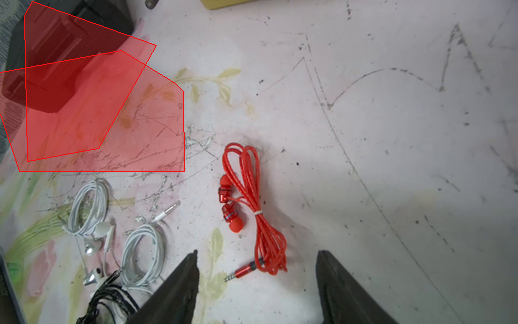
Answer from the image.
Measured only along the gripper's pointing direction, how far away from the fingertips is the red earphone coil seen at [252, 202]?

~48 millimeters

